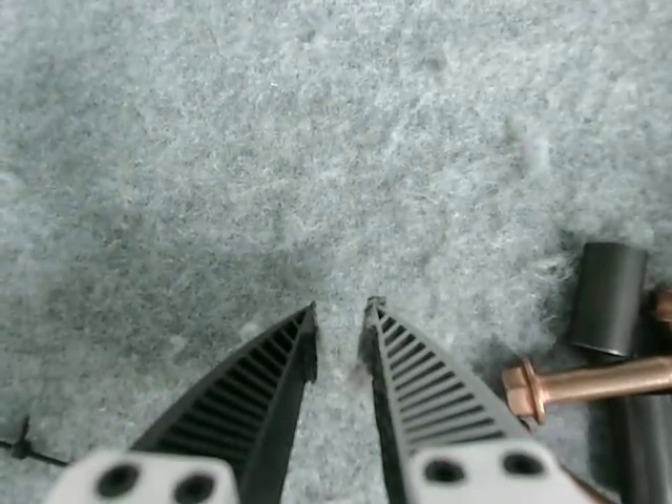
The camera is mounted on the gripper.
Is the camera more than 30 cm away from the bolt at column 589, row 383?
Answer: Nope.
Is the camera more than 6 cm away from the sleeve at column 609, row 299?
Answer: Yep.
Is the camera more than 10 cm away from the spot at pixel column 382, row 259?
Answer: Yep.
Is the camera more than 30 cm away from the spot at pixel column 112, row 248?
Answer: Nope.
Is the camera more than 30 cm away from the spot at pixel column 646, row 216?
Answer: Nope.
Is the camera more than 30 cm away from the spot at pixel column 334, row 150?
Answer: Nope.
